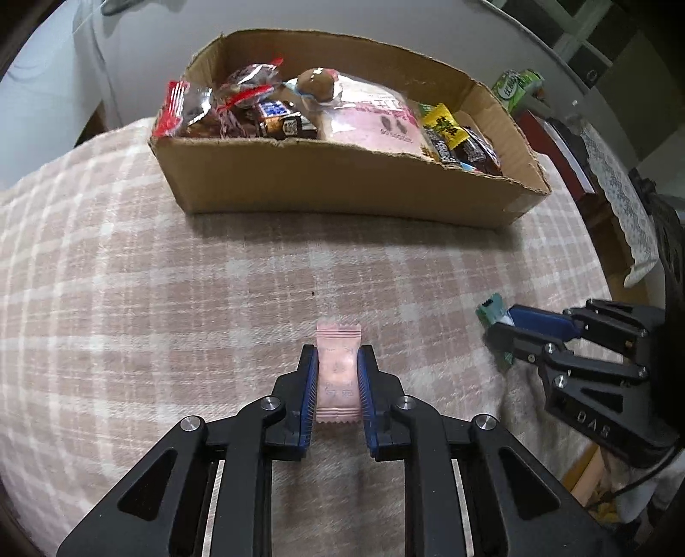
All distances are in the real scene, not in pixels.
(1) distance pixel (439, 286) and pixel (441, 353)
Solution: 4.4 cm
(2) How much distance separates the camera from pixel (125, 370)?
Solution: 10.7 cm
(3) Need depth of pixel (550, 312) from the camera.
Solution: 13.6 cm
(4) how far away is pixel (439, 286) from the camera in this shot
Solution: 16.5 cm
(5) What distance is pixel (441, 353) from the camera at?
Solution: 14.9 cm
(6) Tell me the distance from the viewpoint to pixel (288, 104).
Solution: 14.0 cm
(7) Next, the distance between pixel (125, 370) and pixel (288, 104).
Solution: 18.9 cm
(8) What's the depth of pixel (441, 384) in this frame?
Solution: 14.2 cm
